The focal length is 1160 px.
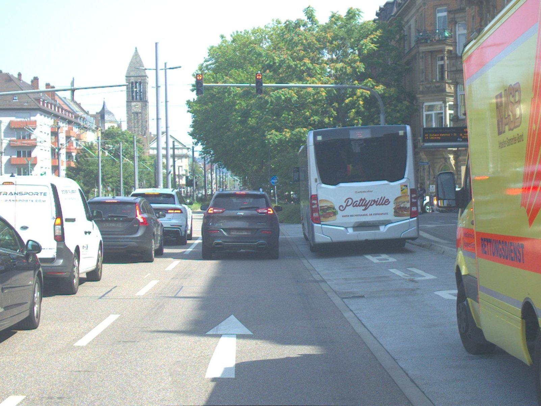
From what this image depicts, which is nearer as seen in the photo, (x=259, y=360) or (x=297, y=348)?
(x=259, y=360)

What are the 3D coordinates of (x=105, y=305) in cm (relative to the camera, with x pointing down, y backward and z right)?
(140, -1603, -229)

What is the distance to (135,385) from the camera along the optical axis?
922 centimetres

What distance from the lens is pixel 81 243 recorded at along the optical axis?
17.3 m

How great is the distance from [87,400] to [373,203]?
18853 mm

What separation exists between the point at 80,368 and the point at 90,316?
14.9 feet

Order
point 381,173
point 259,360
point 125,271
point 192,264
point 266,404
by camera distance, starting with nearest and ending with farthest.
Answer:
point 266,404
point 259,360
point 125,271
point 192,264
point 381,173

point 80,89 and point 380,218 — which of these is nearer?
point 380,218

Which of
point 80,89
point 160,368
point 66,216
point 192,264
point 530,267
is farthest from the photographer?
point 80,89

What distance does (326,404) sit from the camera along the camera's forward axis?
8.36m

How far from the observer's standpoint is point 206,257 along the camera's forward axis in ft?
91.7

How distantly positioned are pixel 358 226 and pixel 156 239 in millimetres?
4809

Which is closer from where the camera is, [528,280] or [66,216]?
[528,280]

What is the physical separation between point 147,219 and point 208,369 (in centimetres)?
1544

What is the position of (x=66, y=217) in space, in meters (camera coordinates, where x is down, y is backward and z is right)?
(0.21, -16.99, -3.01)

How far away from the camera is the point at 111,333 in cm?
1256

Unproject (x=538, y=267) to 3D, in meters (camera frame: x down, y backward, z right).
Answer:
(0.38, -6.98, 1.60)

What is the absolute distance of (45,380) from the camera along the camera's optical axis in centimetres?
946

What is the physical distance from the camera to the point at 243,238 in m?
26.8

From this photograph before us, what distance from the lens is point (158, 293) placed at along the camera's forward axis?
1800 centimetres

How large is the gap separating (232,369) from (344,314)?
16.2 feet

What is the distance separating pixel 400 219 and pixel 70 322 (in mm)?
14291

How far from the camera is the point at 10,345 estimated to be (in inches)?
458
